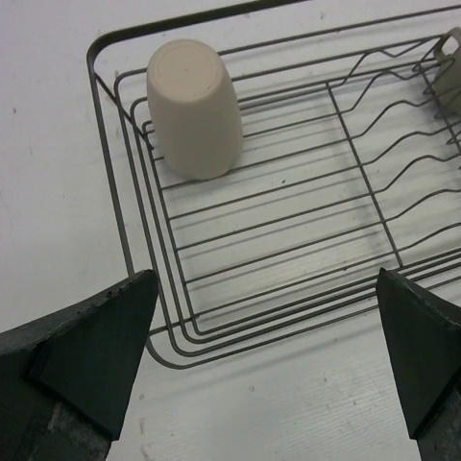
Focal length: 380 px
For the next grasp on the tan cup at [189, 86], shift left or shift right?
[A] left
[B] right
A

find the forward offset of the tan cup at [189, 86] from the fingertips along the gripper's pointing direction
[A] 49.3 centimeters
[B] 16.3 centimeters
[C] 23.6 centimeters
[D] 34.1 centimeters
B

